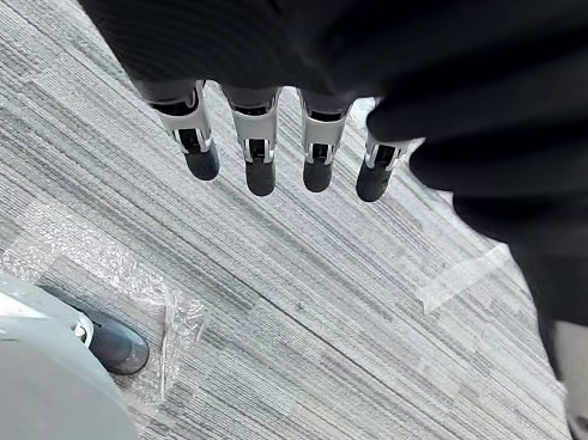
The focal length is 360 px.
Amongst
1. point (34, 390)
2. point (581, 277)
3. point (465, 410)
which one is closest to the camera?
point (581, 277)

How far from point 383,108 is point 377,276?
2.318 feet

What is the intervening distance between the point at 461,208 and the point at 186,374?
62.5 centimetres

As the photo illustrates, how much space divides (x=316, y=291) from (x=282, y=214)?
0.527ft

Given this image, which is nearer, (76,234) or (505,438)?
(76,234)

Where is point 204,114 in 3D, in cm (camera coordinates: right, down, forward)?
(-3.2, -3.8, 13.7)

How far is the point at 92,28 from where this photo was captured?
603 millimetres

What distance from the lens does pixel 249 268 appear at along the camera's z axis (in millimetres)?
651

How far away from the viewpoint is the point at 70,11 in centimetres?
59.1

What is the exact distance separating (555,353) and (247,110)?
120mm

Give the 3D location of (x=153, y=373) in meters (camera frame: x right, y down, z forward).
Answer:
(-0.219, 0.242, 0.580)

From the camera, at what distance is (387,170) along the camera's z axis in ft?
0.50

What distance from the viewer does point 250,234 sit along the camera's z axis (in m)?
0.66

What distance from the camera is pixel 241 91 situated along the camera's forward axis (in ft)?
0.37

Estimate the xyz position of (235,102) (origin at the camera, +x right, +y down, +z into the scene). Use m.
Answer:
(-0.020, -0.040, 0.128)

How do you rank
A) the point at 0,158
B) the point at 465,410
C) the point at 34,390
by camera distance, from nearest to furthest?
the point at 34,390 < the point at 0,158 < the point at 465,410

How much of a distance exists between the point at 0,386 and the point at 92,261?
0.43m

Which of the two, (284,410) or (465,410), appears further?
(465,410)

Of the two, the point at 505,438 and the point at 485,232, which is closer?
the point at 485,232

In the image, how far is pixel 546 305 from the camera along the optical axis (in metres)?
0.06

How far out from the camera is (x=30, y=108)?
559 mm

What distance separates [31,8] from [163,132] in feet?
0.80

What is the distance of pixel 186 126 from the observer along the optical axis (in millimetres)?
140
